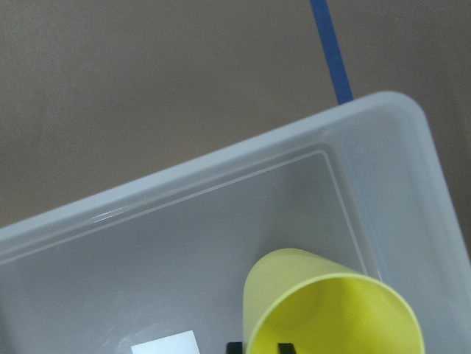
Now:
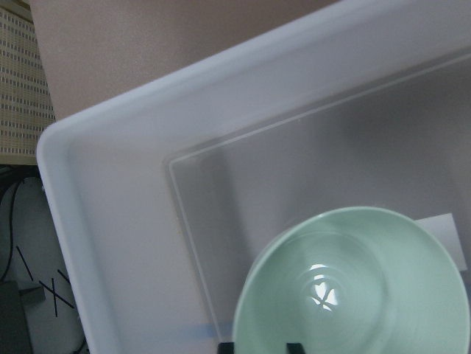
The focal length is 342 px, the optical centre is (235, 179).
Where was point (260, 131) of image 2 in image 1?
[22, 256]
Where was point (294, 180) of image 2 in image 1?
[58, 303]
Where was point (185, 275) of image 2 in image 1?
out of view
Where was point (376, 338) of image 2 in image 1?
out of view
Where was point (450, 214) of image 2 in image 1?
[191, 332]
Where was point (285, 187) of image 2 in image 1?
[50, 310]
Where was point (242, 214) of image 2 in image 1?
[11, 336]
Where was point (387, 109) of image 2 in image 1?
[136, 238]
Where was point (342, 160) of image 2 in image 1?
[99, 284]
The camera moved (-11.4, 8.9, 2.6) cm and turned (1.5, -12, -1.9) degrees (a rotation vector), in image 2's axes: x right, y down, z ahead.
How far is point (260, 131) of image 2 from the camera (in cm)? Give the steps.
In image 1: (22, 256)
Lens distortion: small
With the camera's turn undone = (22, 256) rotated by (-1.5, 12, 1.9) degrees = (108, 252)
Parallax in x = 108 - 260 = -152 px
Pixels from centre = 108 - 235 = -127 px
Depth = (focal length * move right - pixels from centre * move ahead) / parallax = (342 * (-11.4) - (-127) * 2.6) / (-152) = (-3898.8 - (-330.2)) / (-152) = -3568.6 / (-152) = 23.5 cm
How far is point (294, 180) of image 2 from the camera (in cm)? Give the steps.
In image 1: (58, 303)
Lens distortion: small
With the camera's turn undone = (58, 303) rotated by (-1.5, 12, 1.9) degrees = (136, 298)
Parallax in x = 136 - 294 = -158 px
Pixels from centre = 136 - 235 = -99 px
Depth = (focal length * move right - pixels from centre * move ahead) / parallax = (342 * (-11.4) - (-99) * 2.6) / (-158) = (-3898.8 - (-257.4)) / (-158) = -3641.4 / (-158) = 23.0 cm
